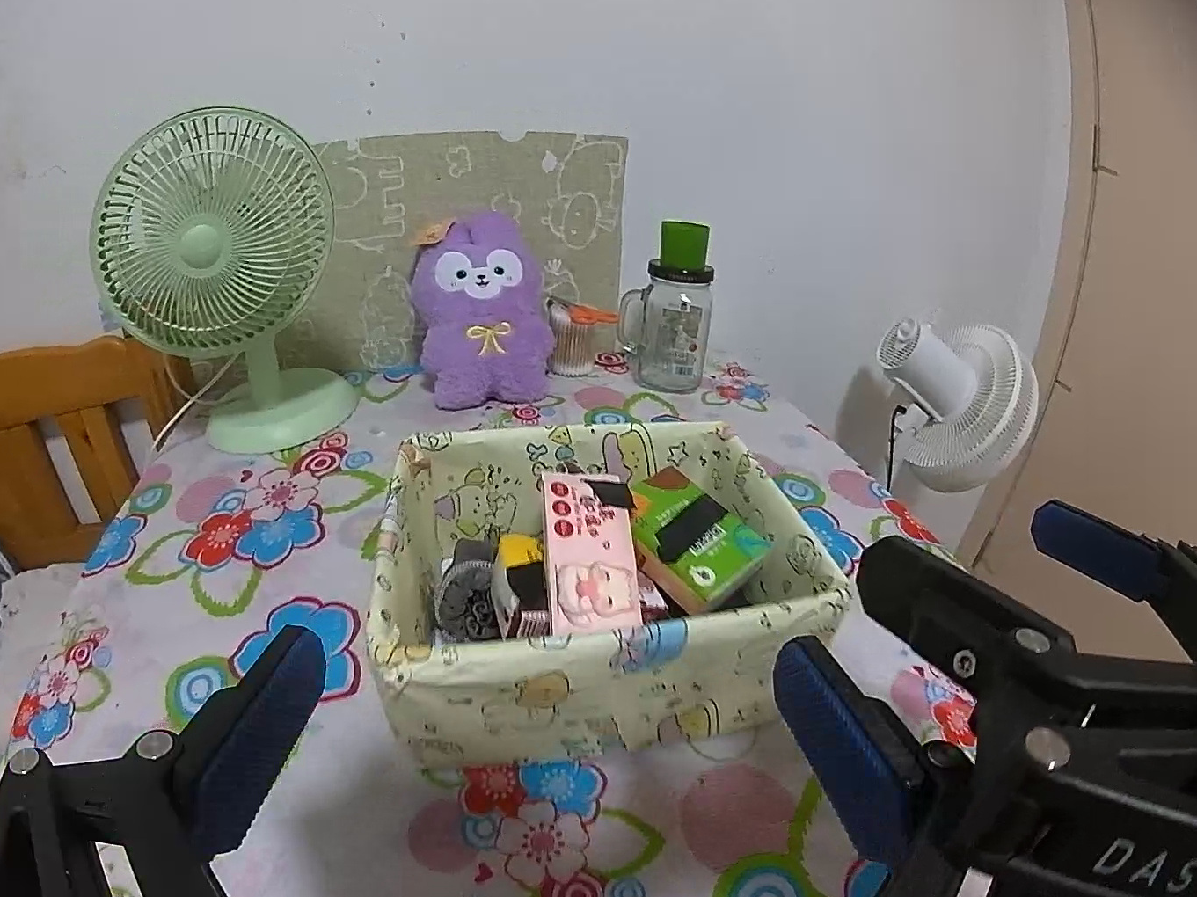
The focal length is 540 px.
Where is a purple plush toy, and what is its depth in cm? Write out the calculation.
Location: (484, 306)
Endpoints: (418, 317), (543, 302)
Apparent size = √((543 - 418)² + (317 - 302)²) = 126 px
Real size ≈ 13.2 cm
Depth = focal length × real size / apparent size = 540 × 13.2 / 126 = 56.6 cm
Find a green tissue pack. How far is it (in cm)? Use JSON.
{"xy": [695, 539], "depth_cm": 24.7}
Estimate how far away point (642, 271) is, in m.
0.650
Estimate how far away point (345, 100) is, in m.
0.460
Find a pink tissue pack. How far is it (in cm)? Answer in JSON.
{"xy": [590, 565], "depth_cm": 22.7}
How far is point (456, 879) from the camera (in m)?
0.182
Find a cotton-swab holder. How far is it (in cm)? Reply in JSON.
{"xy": [572, 337], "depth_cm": 59.0}
